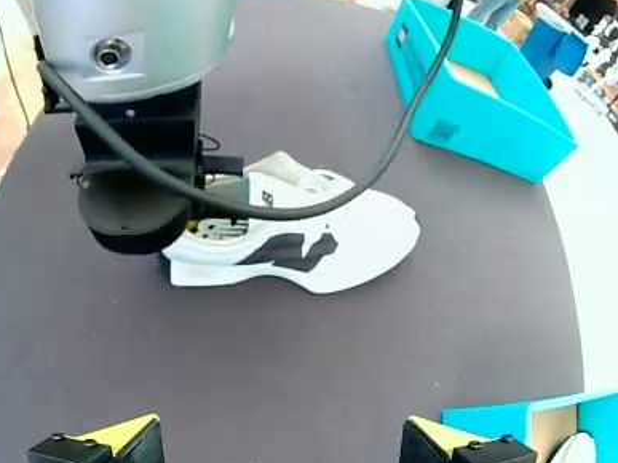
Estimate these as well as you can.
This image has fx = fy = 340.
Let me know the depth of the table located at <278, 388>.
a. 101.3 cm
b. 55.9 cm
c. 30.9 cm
c
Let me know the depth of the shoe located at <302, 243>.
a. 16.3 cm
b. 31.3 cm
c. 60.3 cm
b
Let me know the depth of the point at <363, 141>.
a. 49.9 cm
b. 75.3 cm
a
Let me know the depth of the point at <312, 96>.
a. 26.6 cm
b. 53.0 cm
b
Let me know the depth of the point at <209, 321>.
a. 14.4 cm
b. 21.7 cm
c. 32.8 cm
c
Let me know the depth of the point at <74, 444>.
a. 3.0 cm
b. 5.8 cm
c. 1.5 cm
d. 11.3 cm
b
